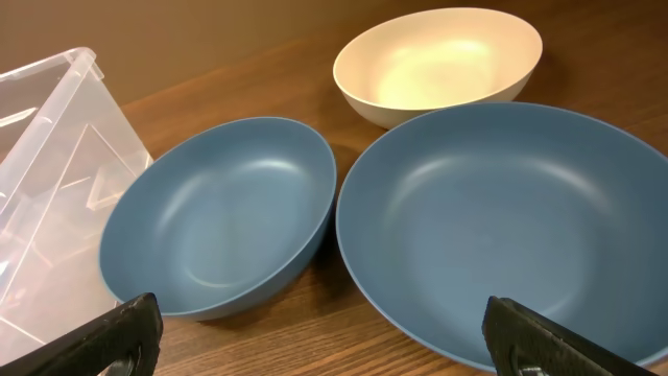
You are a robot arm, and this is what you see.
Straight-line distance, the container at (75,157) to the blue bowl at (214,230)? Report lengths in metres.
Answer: 0.127 m
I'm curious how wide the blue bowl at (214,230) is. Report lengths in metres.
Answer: 0.190 m
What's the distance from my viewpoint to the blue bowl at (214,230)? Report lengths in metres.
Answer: 0.311 m
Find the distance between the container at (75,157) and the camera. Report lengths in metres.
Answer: 0.277 m
